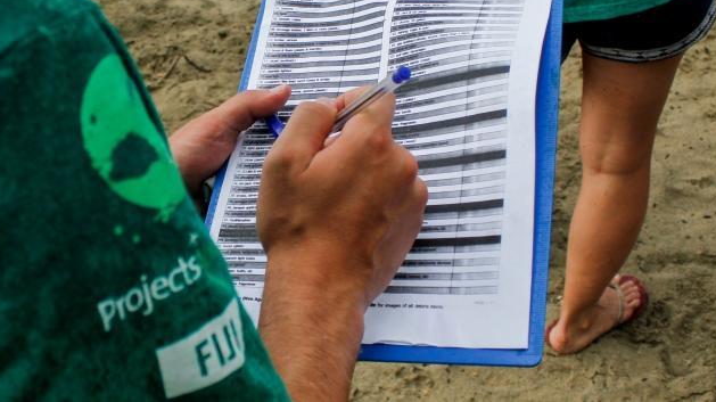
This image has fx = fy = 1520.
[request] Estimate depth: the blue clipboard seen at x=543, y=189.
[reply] 1.052 m
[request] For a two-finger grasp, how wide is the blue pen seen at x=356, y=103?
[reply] 0.009 m
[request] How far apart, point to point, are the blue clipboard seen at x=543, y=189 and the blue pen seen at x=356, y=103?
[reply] 0.142 m
